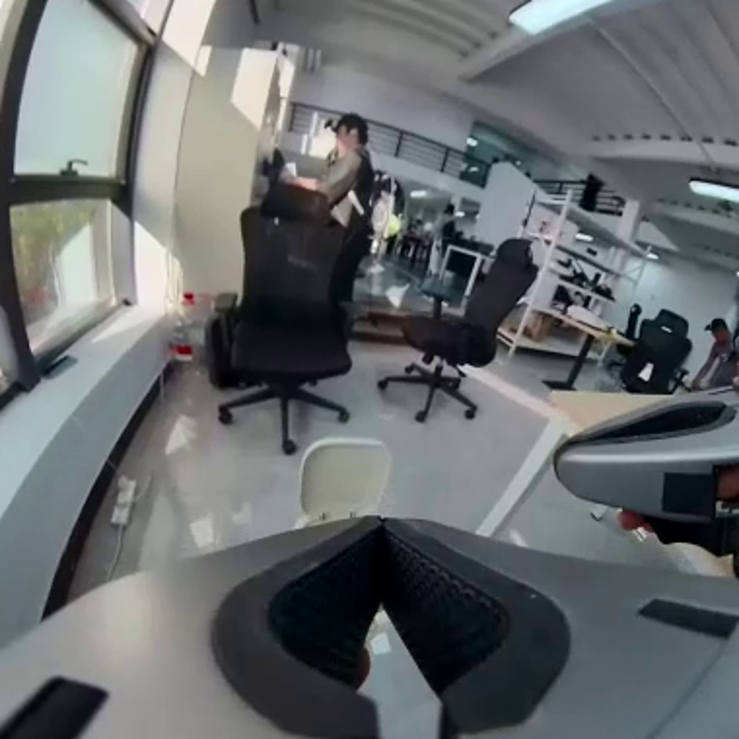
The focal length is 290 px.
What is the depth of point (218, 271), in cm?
140.8
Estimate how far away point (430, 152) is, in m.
3.930
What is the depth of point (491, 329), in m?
1.544
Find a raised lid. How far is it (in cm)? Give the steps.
Location: (341, 477)
Opposite edges: (300, 482), (388, 479)
Size in pixels = sqrt((388 - 300)^2 + (482 - 479)^2) = 88 px
Physical size ≈ 18.5 cm
Distance = focal length * physical size / size in pixels = 290 * 18.5 / 88 = 61.0 cm
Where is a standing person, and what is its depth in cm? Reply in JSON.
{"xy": [347, 174], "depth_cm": 151.6}
